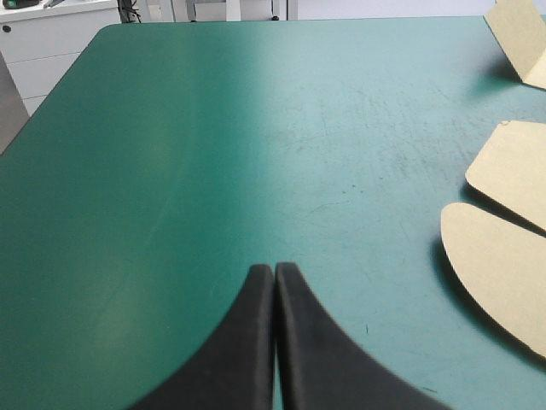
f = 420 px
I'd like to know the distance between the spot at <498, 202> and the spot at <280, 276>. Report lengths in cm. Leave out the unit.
33.5
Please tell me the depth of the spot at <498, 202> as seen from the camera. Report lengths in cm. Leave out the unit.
37.5
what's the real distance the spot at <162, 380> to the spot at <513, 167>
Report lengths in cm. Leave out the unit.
35.9
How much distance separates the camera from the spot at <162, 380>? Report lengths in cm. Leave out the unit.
26.4
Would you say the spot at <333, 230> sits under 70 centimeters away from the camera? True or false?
true
